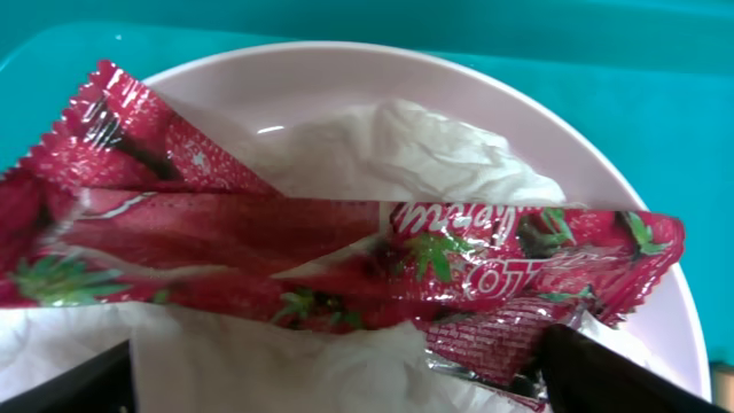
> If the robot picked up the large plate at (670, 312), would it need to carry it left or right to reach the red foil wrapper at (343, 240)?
left
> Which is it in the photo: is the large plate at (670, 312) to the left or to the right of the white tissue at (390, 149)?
right
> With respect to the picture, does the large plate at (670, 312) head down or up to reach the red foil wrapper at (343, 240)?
up
